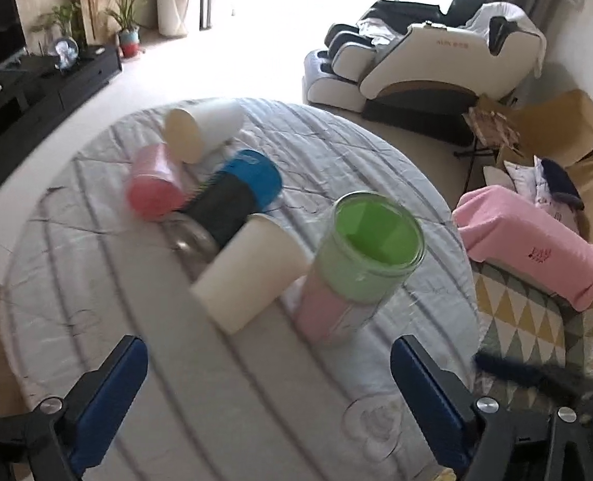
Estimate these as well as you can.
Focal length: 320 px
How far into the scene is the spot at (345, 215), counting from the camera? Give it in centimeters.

21.5 cm

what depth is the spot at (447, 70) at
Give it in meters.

1.401 m

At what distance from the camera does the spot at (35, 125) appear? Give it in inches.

44.6 in

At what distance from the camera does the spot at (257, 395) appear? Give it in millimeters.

243 mm

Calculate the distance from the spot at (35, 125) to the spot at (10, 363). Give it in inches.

61.3 in

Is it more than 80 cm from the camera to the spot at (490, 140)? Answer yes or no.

yes

